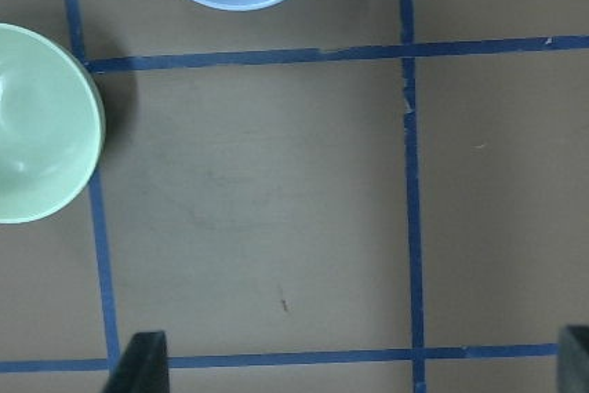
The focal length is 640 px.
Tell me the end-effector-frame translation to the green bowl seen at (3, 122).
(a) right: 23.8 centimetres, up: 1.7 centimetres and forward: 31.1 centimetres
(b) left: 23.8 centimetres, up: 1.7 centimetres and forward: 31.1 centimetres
(b)
